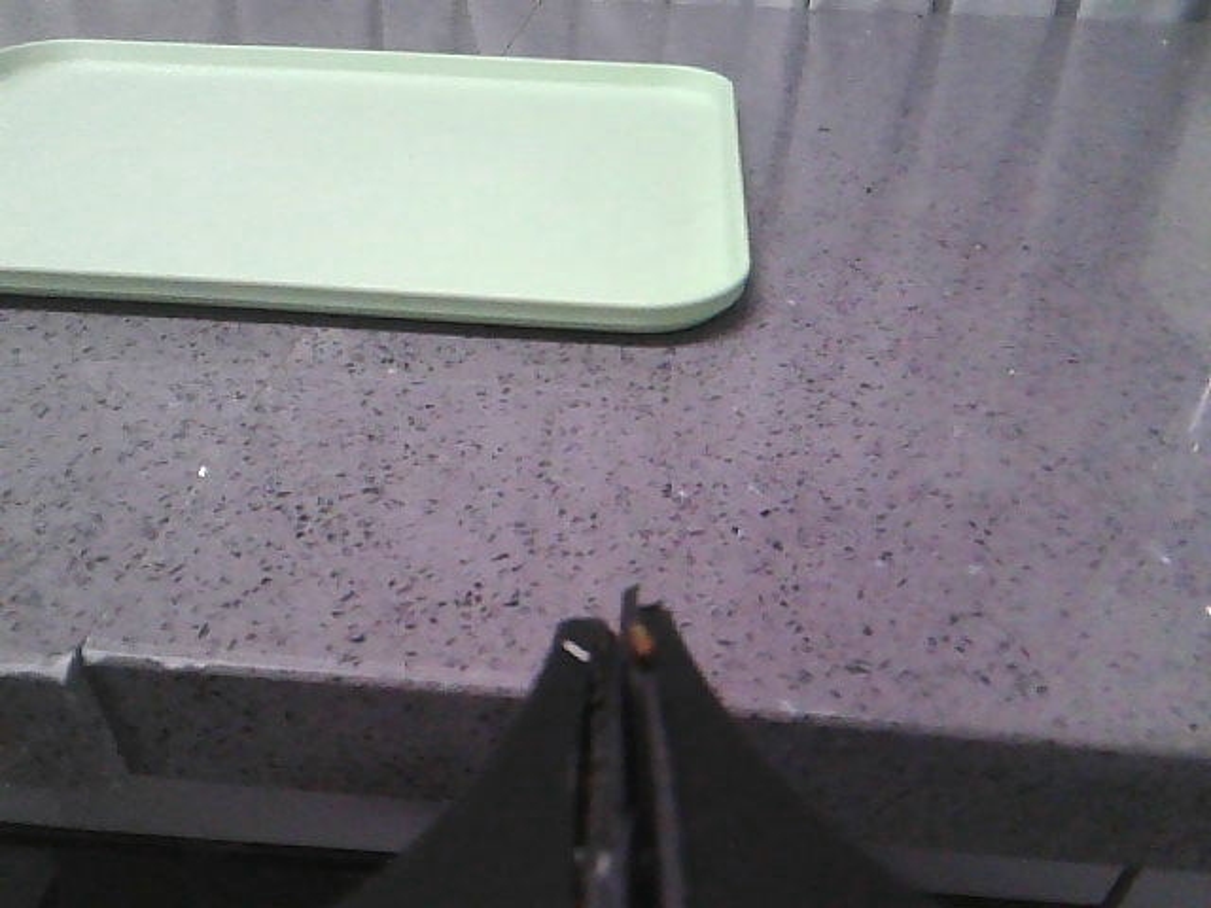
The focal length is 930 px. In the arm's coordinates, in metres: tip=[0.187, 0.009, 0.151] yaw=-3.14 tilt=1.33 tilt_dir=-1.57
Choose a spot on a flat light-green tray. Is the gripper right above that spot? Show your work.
Flat light-green tray: at (362, 180)
Where the gripper would land: (626, 901)
Error right in the image ≈ -0.097 m
Error up in the image ≈ 0.282 m
Image right, in the arm's axes = (cos(yaw), sin(yaw)) = (cos(-3.14), sin(-3.14)) = (-1.000, -0.002)
Image up, in the arm's axes = (-sin(yaw), cos(yaw)) = (0.002, -1.000)
Move = error right × image right + error up × image up = -0.097 × (-1.000, -0.002) + 0.282 × (0.002, -1.000) = (0.098, -0.282) m
Target = tip + move = (0.187, 0.009) + (0.098, -0.282) = (0.285, -0.273) m
Length of the move = √(0.098² + (-0.282)²) = 0.299 m
Lined up (within 0.02 m)? 0.299 ≥ 0.02, so no
